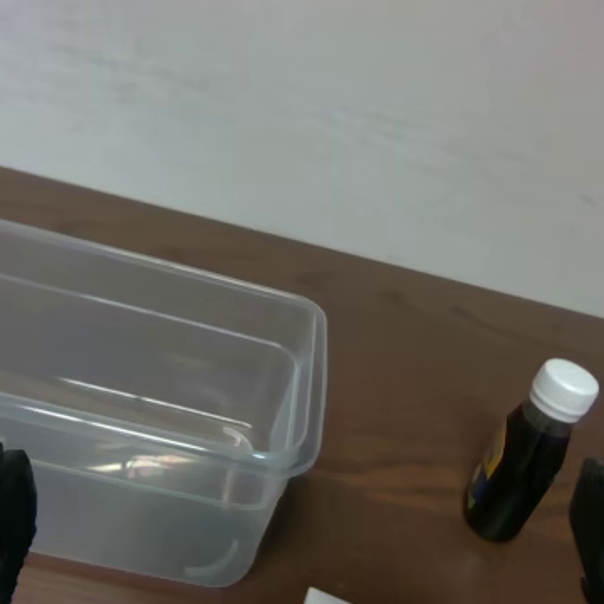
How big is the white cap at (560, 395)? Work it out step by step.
Actual size ≈ 3.0 cm
Opposite edges: (551, 416), (576, 365)
Size in the image = √((576 − 551)² + (416 − 365)²) = 57 px
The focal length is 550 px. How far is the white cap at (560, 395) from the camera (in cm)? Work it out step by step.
Depth = focal length × actual size ÷ size in the image = 550 × 3.0 ÷ 57 = 28.9 cm
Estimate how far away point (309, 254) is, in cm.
60.0
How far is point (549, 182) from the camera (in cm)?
57.1
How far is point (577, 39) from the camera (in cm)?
50.6
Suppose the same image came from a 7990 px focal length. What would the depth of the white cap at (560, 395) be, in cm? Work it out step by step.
Depth = focal length × actual size ÷ size in the image = 7990 × 3.0 ÷ 57 = 420.5 cm
